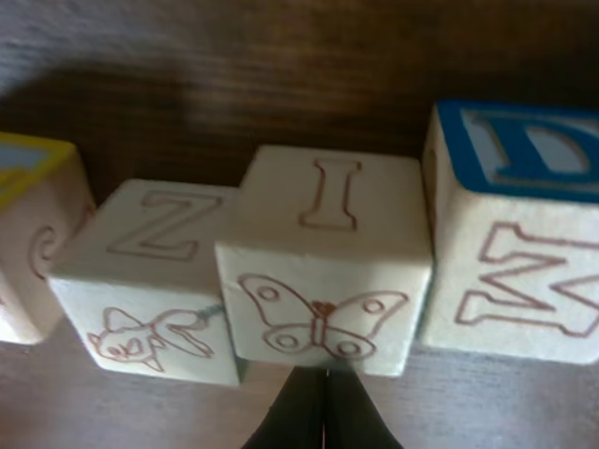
Side to side, the width of the pale block seen at x=323, y=251 is about 3.0 cm.
Seen from the camera, the pale block seen at x=323, y=251 lies at a depth of 5.6 cm.
